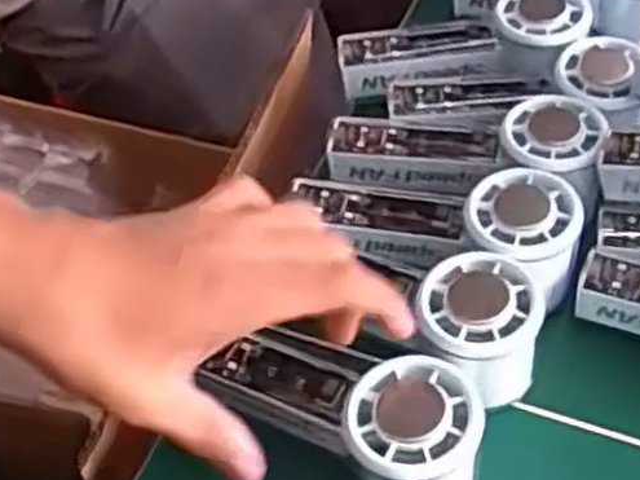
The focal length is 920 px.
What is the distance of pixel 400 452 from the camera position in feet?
1.219

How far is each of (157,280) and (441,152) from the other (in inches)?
8.04

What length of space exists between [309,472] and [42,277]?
0.492ft

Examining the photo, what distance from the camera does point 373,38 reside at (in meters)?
0.565

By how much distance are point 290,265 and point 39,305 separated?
92 millimetres

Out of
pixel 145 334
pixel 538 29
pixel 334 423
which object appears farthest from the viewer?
pixel 538 29

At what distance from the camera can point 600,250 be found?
1.496 ft

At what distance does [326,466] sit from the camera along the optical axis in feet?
1.383

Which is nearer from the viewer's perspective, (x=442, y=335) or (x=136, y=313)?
(x=136, y=313)

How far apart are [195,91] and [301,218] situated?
0.504 m

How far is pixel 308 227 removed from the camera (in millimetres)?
402

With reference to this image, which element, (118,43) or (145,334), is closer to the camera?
(145,334)

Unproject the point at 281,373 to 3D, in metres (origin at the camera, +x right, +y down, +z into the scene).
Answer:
(-0.017, 0.060, 0.421)

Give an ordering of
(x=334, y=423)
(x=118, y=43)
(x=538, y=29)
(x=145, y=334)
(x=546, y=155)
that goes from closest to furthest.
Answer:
1. (x=145, y=334)
2. (x=334, y=423)
3. (x=546, y=155)
4. (x=538, y=29)
5. (x=118, y=43)

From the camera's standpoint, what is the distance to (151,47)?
85.8 centimetres

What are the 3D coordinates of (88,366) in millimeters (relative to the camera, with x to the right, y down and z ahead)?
(-83, 46, 352)

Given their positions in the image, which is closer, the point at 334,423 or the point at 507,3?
the point at 334,423

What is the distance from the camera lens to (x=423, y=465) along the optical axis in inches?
14.32

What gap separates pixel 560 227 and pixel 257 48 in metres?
0.527

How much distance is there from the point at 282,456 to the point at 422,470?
8.5 cm

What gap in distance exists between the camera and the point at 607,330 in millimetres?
461

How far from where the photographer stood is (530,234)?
17.15 inches

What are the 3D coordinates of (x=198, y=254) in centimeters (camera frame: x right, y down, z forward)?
(-4.5, 0.6, 35.9)
